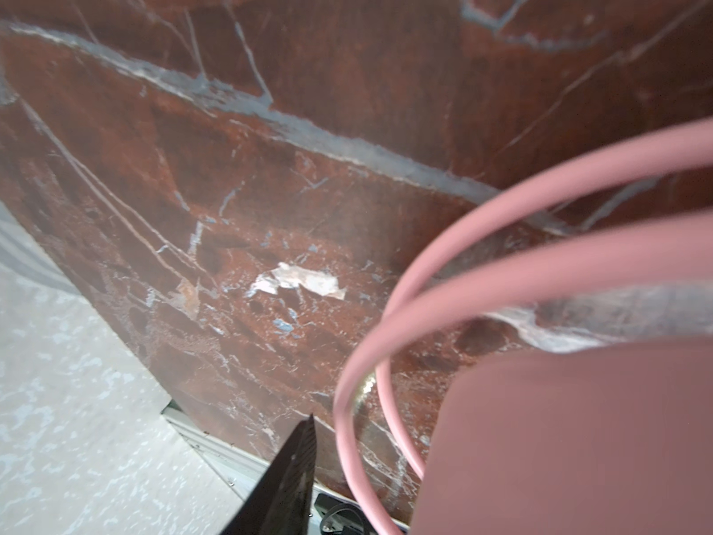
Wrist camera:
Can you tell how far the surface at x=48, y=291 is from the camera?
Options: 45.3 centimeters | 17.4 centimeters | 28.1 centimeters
28.1 centimeters
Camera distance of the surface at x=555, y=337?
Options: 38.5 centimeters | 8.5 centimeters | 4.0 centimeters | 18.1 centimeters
8.5 centimeters
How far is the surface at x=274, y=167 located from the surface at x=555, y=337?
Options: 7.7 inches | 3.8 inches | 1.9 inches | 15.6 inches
3.8 inches
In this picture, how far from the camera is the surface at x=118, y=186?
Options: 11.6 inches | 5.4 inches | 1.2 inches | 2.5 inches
5.4 inches
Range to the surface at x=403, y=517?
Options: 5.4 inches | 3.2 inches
3.2 inches
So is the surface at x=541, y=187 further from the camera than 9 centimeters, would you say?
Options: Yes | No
No
